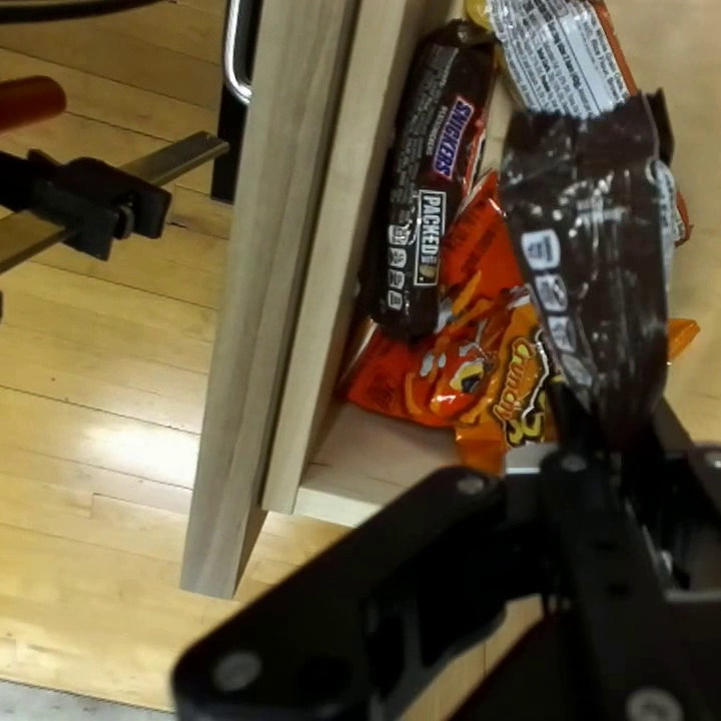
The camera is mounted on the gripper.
<question>Which way, leftward or rightward in the camera's view, must the dark bar be slid to knock into the Snickers?</question>
<answer>leftward</answer>
<question>In standard image pixel coordinates, would the check x(the dark bar) < x(the Snickers) pass?</question>
<answer>no</answer>
<question>Compared with the Snickers, does the dark bar need the focus ring turned more toward infinity?</question>
<answer>no</answer>
